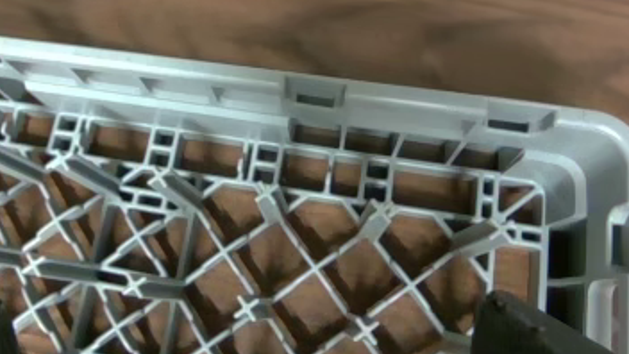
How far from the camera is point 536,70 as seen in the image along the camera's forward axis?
0.39 metres

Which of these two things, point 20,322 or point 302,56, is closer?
point 20,322

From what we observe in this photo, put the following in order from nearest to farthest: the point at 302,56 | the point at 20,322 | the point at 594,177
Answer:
the point at 594,177
the point at 20,322
the point at 302,56

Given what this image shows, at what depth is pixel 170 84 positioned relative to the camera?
302mm

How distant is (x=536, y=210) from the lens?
35.4cm

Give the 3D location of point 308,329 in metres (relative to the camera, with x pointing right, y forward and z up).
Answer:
(-0.005, 0.346, -0.087)

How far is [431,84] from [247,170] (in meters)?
0.13

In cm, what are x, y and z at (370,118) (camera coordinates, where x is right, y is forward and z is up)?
(2.8, 30.0, 3.0)

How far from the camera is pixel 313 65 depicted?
393 millimetres

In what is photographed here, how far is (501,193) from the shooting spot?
0.36 metres

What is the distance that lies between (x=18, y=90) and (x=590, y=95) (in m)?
0.36

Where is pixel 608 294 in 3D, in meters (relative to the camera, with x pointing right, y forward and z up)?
(0.128, 0.279, -0.050)

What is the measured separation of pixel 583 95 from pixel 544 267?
4.57 inches

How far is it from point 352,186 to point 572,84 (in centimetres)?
15.5

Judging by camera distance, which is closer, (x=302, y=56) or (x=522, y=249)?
(x=522, y=249)

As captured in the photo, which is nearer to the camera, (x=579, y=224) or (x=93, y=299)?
(x=579, y=224)

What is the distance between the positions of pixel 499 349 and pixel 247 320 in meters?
0.27

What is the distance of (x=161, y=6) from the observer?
40.4 centimetres

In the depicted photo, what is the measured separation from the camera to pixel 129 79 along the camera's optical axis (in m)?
0.30

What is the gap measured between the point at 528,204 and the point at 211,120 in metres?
0.19

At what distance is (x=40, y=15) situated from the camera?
0.40 meters

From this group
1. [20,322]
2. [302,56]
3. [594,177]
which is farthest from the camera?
[302,56]

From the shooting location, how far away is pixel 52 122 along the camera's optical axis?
0.37m
